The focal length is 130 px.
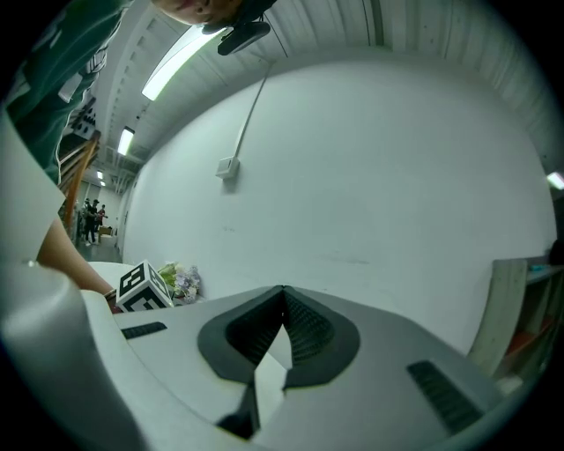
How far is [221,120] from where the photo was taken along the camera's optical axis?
0.732 meters

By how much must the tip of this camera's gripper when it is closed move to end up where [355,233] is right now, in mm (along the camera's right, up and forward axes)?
(195, 25, 212)

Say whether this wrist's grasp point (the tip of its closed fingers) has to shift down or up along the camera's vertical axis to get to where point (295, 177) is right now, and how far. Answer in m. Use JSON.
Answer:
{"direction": "up", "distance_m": 0.201}

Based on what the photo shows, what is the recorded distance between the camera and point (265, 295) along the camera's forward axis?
9.0 cm

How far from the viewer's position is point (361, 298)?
0.921 feet

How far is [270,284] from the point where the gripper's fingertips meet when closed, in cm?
30.7

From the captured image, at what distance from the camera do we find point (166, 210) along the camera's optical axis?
2.608ft

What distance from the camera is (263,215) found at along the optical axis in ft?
1.435

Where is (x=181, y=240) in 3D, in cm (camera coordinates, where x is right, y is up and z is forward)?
(-55.4, -9.9, 62.0)

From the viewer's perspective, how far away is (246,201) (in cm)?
48.0

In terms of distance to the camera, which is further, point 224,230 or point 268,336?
point 224,230

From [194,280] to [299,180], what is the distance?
0.556 metres

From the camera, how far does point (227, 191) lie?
20.94 inches

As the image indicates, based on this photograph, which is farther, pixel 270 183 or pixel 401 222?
pixel 270 183

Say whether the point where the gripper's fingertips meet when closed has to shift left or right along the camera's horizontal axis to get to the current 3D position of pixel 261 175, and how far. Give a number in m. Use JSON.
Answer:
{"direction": "left", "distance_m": 0.075}

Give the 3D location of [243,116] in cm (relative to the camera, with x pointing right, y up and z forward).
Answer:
(-22.7, 61.2, 62.6)

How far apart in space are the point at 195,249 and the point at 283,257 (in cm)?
45.3

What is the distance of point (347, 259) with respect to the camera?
1.032ft

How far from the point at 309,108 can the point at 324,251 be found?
1.879 feet

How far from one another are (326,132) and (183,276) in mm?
771

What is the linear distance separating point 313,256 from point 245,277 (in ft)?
0.788

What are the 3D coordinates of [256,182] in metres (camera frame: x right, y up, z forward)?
(-0.101, 0.150, 0.478)

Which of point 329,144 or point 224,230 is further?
point 224,230

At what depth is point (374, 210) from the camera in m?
0.308

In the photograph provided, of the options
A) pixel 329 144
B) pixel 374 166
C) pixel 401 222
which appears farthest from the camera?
pixel 329 144

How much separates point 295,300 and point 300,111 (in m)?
0.662

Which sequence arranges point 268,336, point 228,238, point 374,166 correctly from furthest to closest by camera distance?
point 228,238 > point 374,166 > point 268,336
